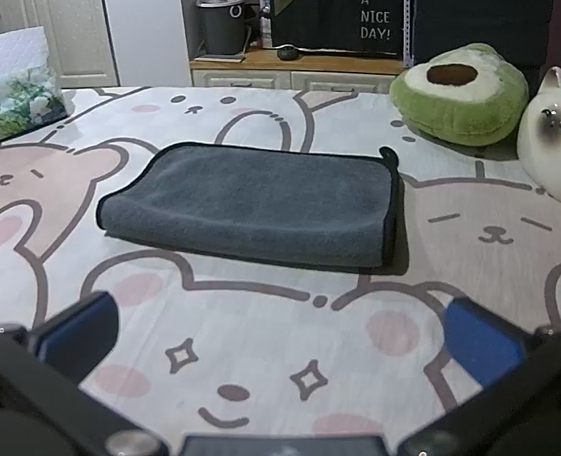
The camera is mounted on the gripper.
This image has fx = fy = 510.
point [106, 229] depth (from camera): 19.8 inches.
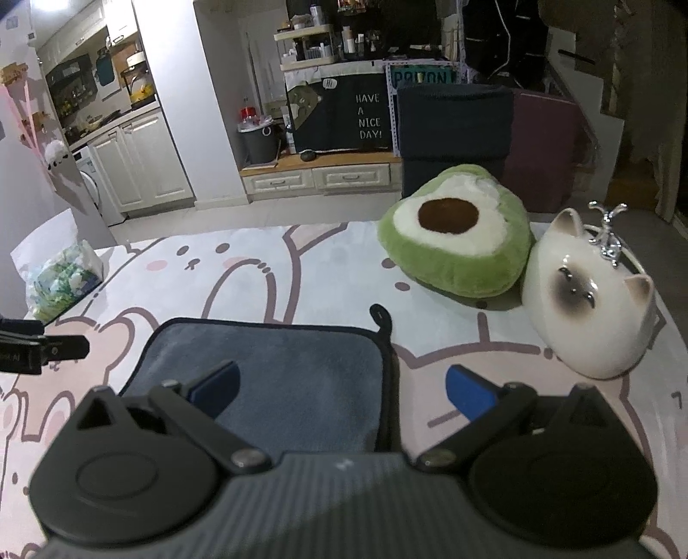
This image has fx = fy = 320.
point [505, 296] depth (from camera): 13.4 inches.
